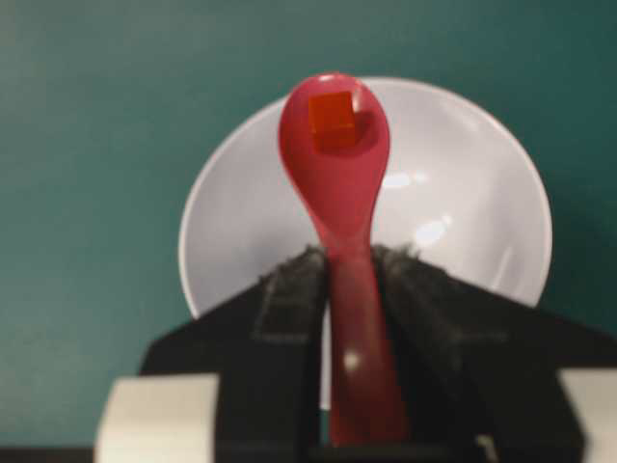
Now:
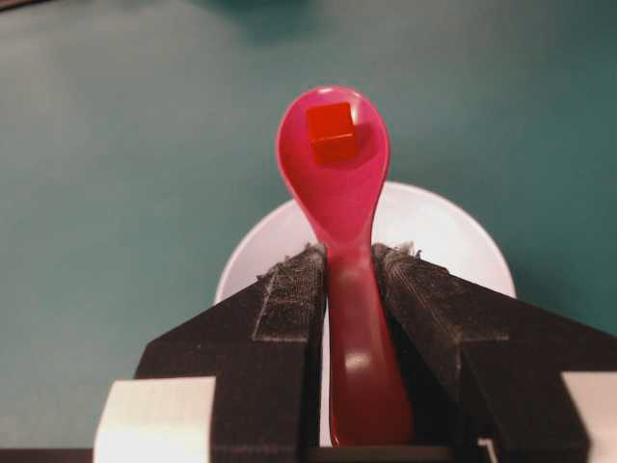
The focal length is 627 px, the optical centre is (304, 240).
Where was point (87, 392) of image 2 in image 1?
[41, 345]
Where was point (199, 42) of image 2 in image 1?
out of view
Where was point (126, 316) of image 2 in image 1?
[86, 258]
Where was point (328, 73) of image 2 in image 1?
out of view
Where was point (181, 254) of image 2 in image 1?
[148, 185]
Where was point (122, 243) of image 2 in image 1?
[80, 176]
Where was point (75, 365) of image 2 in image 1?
[27, 315]
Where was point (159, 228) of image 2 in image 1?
[122, 157]
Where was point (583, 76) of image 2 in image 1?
out of view
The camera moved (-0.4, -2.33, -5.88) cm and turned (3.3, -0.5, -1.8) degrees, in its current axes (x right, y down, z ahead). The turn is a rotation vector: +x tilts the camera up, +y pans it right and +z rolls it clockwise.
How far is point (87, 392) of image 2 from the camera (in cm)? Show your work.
In image 1: (41, 345)
Lens distortion: small
With the camera's turn undone = (41, 345) rotated by (-3.3, 0.5, 1.8) degrees = (41, 374)
Shift in x = 41 − 87 = -46 px
Pixels from centre = 41 − 304 = -263 px
Depth = (focal length × move right − pixels from centre × move ahead) ÷ shift = (627 × (-0.4) − (-263) × (-5.88)) ÷ (-46) = (-250.8 − 1546.44) ÷ (-46) = -1797.24 ÷ (-46) = 39.1 cm
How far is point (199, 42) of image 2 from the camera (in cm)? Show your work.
In image 1: out of view, so can't triangulate
Depth by eye ≈ 55.5 cm
